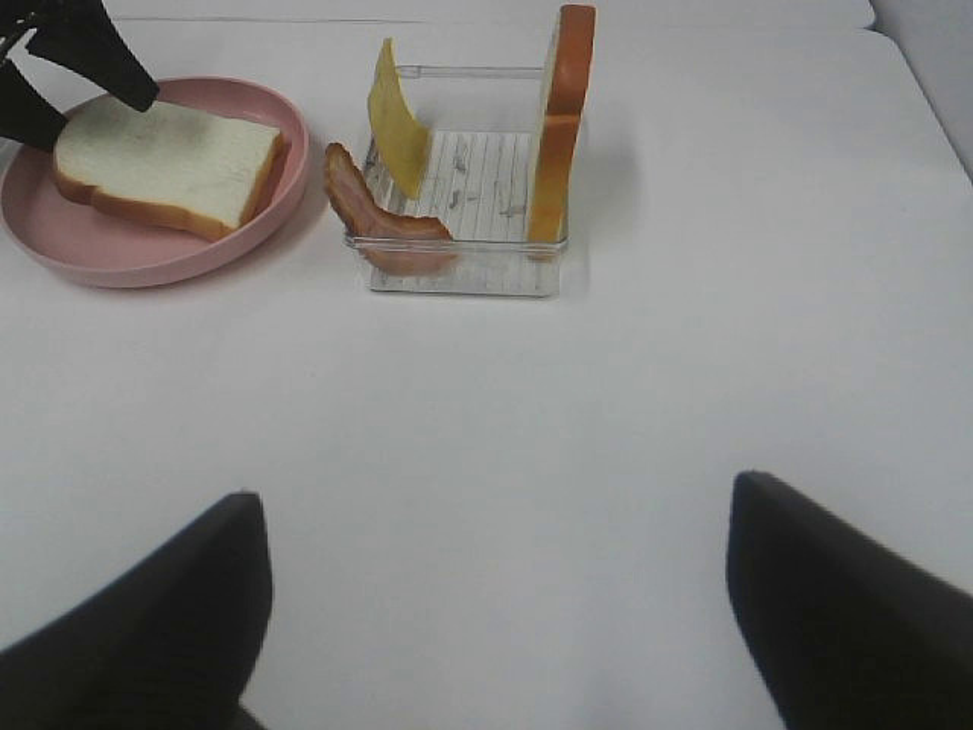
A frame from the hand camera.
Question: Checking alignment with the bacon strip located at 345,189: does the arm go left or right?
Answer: Left.

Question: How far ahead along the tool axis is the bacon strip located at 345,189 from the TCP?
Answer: Approximately 0.341 m.

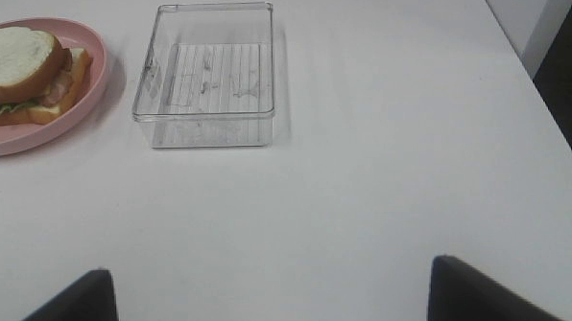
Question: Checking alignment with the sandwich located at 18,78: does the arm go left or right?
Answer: Left.

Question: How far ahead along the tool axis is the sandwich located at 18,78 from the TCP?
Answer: Approximately 0.371 m.

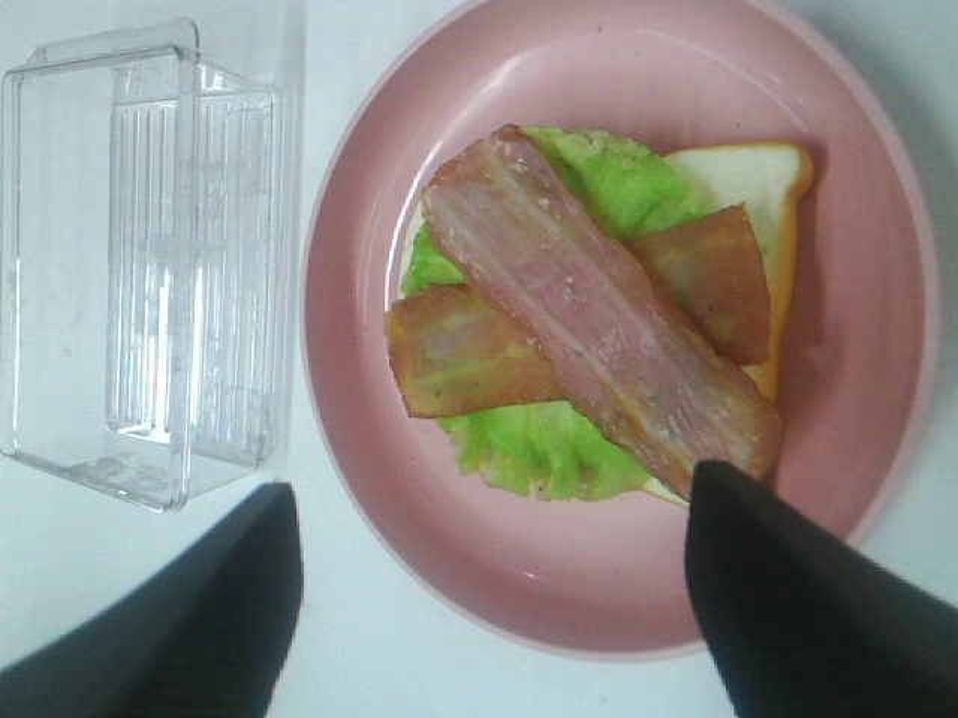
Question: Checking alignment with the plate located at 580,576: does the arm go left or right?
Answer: Right.

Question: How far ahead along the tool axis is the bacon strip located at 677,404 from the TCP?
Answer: Approximately 0.078 m.

